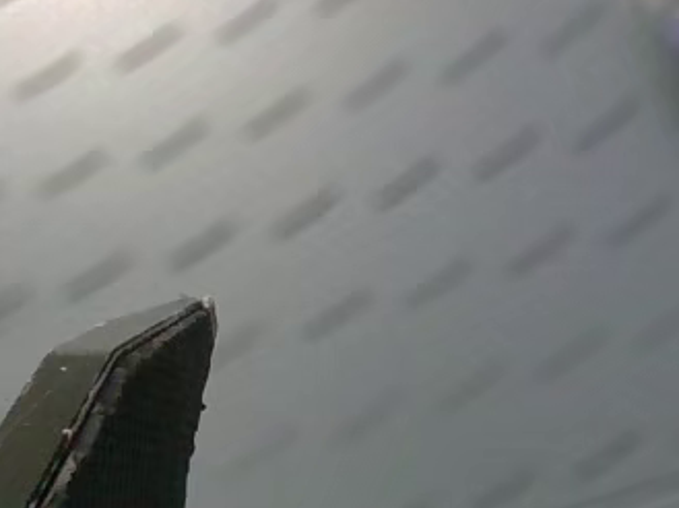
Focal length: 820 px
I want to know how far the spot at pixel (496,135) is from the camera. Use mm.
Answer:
185 millimeters
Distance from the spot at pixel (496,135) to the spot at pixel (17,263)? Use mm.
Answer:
113 millimeters
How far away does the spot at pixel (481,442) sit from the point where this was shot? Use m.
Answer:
0.178 meters
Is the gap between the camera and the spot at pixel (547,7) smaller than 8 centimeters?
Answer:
No
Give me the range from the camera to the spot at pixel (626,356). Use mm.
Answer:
177 millimeters
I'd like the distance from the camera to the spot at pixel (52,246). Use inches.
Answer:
7.5 inches
